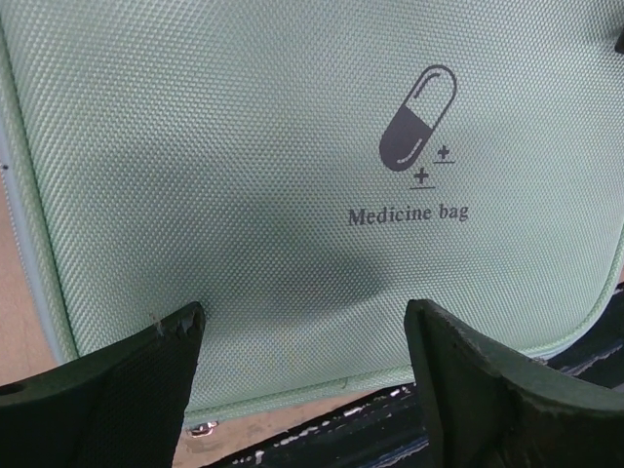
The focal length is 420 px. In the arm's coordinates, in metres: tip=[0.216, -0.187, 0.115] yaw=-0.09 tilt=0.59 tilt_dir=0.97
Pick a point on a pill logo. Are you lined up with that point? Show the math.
Pill logo: at (430, 97)
Going straight down, the gripper lands at: (304, 294)
Gap right in the picture ≈ 0.046 m
Gap up in the picture ≈ 0.070 m
Picture right, in the arm's axes = (cos(yaw), sin(yaw)) = (cos(-0.09), sin(-0.09)) = (0.996, -0.090)
Picture up, in the arm's axes = (-sin(yaw), cos(yaw)) = (0.090, 0.996)
Move = gap right * picture right + gap up * picture up = 0.046 * (0.996, -0.090) + 0.070 * (0.090, 0.996) = (0.052, 0.066) m
Goal = tip + move = (0.216, -0.187) + (0.052, 0.066) = (0.268, -0.121) m
Length of the move = sqrt(0.052^2 + 0.066^2) = 0.084 m
Lined up (within 0.02 m)? 0.084 >= 0.02, so no
